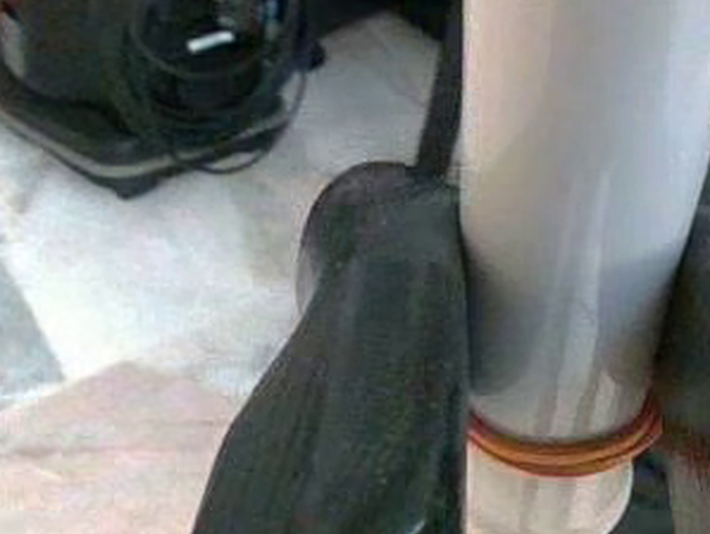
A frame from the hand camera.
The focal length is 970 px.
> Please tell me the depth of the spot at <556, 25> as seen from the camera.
The spot at <556, 25> sits about 6.3 centimetres away.
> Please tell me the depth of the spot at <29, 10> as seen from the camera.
The spot at <29, 10> sits about 103.8 centimetres away.
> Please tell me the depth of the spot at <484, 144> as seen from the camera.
The spot at <484, 144> sits about 7.6 centimetres away.
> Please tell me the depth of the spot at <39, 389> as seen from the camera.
The spot at <39, 389> sits about 94.9 centimetres away.
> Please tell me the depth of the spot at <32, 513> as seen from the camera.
The spot at <32, 513> sits about 87.2 centimetres away.
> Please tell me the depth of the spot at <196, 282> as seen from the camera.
The spot at <196, 282> sits about 105.5 centimetres away.
